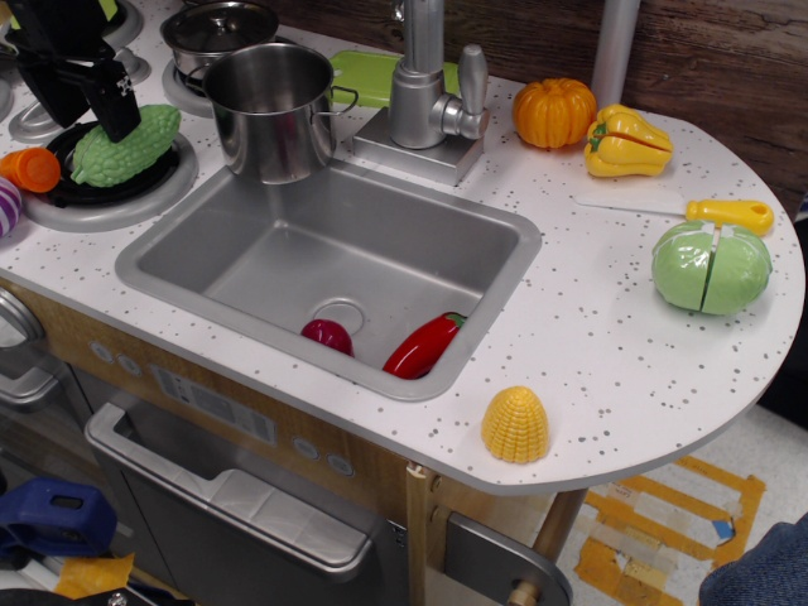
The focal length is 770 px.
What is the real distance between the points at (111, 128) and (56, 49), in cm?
5.8
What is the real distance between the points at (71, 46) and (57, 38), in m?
0.011
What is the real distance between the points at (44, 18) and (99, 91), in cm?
5.2
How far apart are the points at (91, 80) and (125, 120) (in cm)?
4.1
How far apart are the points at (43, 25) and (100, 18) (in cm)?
4.3
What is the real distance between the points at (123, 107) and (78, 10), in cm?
6.5
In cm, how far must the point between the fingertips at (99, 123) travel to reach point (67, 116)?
2.7
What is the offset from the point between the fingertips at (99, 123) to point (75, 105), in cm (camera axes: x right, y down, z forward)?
-2.1, -1.5, 1.0
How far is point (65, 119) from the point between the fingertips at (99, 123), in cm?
2.8
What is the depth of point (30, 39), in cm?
49.8
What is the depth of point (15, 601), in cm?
26.3
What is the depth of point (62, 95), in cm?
55.1
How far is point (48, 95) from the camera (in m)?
0.542
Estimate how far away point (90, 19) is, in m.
0.505
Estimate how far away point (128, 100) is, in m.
0.529
